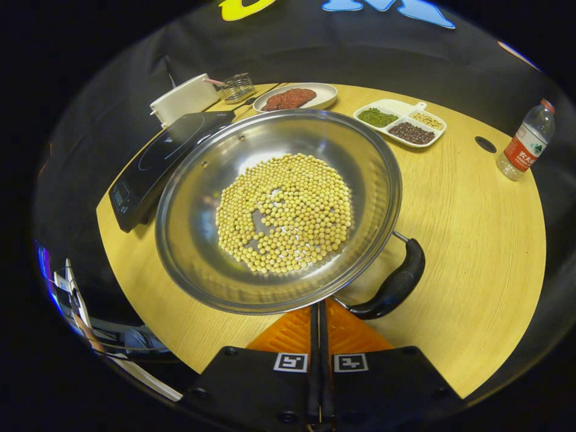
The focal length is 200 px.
How far is it from the pot at (198, 240) over to point (212, 95)?
=> 64.4 cm.
Estimate the distance between the camera and the pot at (198, 240).
=> 21.3 cm.
what depth is point (438, 136) at
=> 22.4 cm.
Depth comparison between point (461, 216) and point (368, 99): which is farther?
=> Point (368, 99).
What depth would a depth sensor at the camera report for point (359, 324)?
=> 9.3 cm.
Compare the depth of point (212, 95) and point (245, 158). Which is farther?
=> Point (212, 95).
how far away is point (447, 296) from the camera in this shot
=> 13.2 cm.
